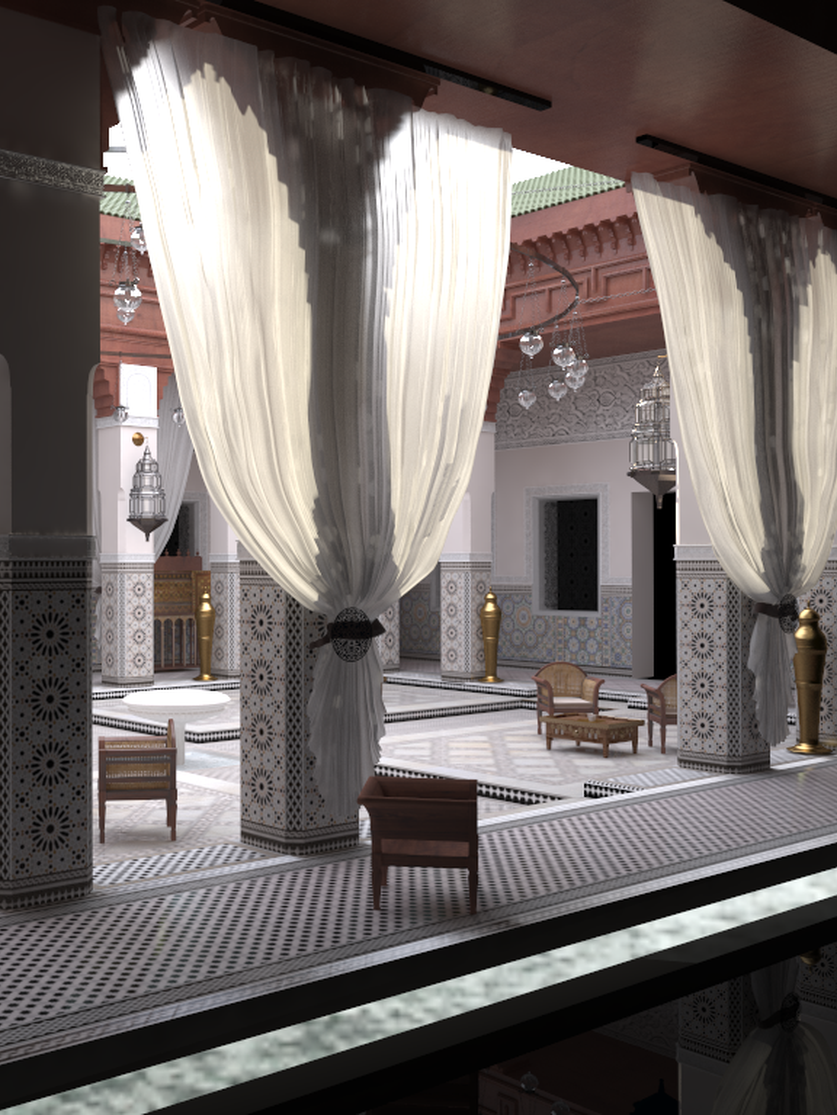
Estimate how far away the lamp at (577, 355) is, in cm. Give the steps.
Endpoints: (576, 309), (575, 391)
Real size ~ 33.4 cm
Apparent size = sqrt((576 - 575)**2 + (391 - 309)**2) = 82 px
Focal length ~ 1290 px
Depth = focal length * real size / apparent size = 1290 * 33.4 / 82 = 525.4 cm
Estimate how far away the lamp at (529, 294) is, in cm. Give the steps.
Endpoints: (528, 254), (528, 364)
Real size ~ 37.6 cm
Apparent size = 364 - 254 = 110 px
Depth = focal length * real size / apparent size = 1290 * 37.6 / 110 = 440.9 cm
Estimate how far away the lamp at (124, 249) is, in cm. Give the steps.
Endpoints: (115, 184), (127, 324)
Real size ~ 39.6 cm
Apparent size = sqrt((127 - 115)**2 + (324 - 184)**2) = 141 px
Depth = focal length * real size / apparent size = 1290 * 39.6 / 141 = 362.3 cm
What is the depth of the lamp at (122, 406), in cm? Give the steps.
Endpoints: (122, 354), (114, 418)
Real size ~ 32.5 cm
Apparent size = sqrt((122 - 114)**2 + (418 - 354)**2) = 64 px
Depth = focal length * real size / apparent size = 1290 * 32.5 / 64 = 655.1 cm
